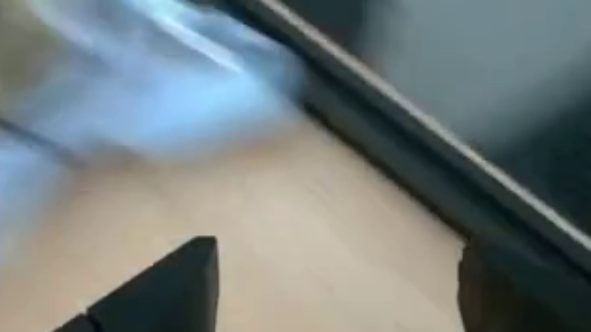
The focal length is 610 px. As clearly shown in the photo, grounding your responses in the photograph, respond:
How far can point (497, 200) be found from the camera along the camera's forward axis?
209 mm

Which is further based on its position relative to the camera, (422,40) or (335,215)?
(422,40)

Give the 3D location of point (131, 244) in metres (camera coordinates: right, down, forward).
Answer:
(-0.060, 0.028, 0.220)

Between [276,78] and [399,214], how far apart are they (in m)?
0.067

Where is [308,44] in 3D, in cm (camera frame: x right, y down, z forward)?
(0.4, -4.4, 21.9)

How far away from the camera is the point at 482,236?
21.1cm

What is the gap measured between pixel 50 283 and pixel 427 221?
137 millimetres

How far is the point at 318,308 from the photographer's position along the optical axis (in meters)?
0.212

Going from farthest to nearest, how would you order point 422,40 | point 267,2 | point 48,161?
point 422,40 > point 267,2 > point 48,161

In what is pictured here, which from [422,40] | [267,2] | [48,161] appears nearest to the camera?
[48,161]

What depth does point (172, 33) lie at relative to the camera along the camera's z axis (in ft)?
0.689

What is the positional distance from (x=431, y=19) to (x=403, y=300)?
0.117m

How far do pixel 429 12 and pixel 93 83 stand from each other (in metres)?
0.139

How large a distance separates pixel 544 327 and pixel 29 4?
0.681 feet

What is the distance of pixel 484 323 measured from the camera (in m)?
0.095

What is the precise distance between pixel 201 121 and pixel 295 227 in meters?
0.052

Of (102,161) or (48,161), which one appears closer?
(48,161)

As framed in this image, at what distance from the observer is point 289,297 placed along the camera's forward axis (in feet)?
0.699

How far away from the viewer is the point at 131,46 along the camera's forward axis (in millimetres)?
212

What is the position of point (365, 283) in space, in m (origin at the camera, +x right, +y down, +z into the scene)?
(0.024, 0.041, 0.214)

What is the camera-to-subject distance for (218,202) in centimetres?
22.4

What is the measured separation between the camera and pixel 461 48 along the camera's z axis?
0.817 ft

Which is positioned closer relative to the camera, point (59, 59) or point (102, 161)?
point (59, 59)
